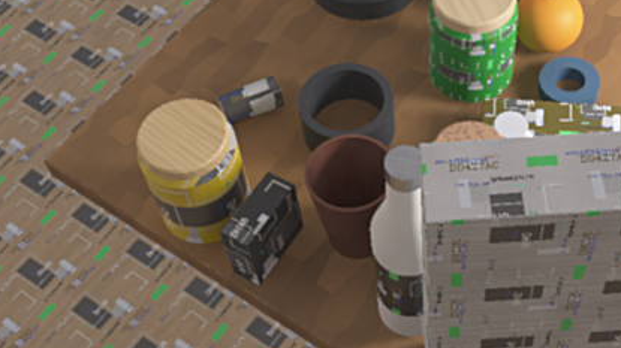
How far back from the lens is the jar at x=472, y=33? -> about 943 millimeters
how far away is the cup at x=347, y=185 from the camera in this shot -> about 944 millimeters
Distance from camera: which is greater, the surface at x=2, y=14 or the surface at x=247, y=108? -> the surface at x=2, y=14
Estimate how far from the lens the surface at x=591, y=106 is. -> about 971 millimeters
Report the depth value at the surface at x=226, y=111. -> about 1022 millimeters
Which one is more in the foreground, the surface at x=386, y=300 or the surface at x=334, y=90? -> the surface at x=386, y=300
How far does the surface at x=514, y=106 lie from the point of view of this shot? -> about 980 millimeters
